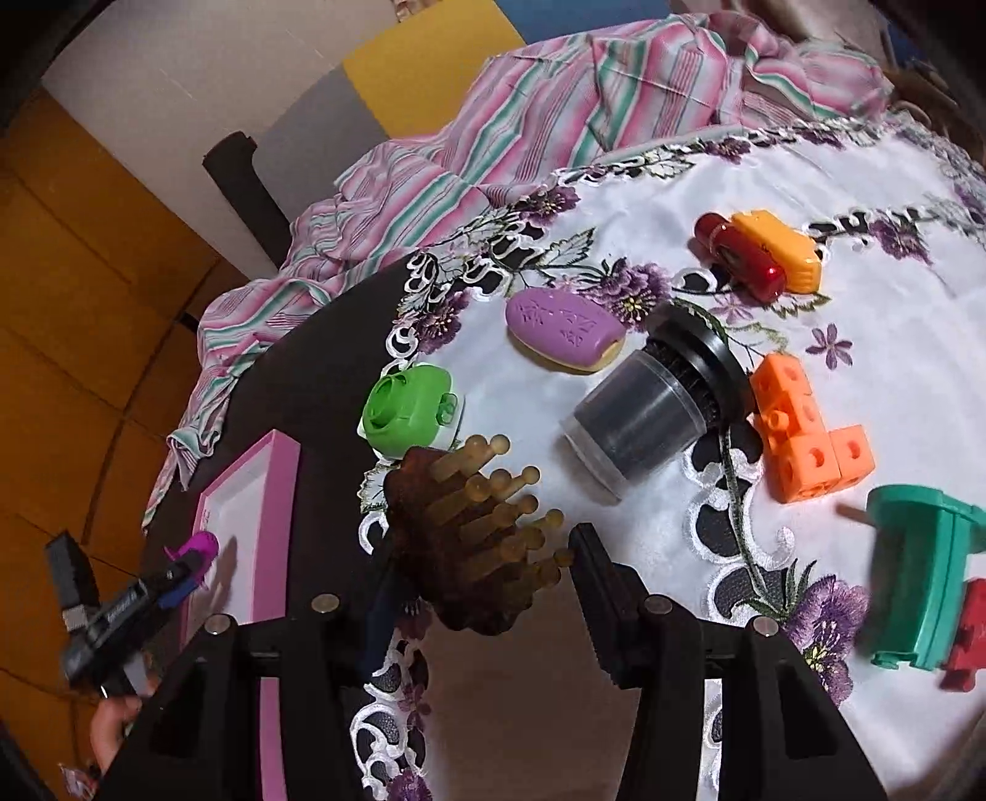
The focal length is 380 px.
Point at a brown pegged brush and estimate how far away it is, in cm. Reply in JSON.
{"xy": [475, 536], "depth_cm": 9.8}
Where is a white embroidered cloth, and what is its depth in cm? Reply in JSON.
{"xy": [647, 154], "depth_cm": 28.0}
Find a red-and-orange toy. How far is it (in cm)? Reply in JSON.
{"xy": [758, 253], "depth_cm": 15.2}
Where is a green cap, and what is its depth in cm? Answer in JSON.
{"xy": [410, 410], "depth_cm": 19.0}
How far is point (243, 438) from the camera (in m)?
0.410
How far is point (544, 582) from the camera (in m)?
0.099
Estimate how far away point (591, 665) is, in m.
0.125
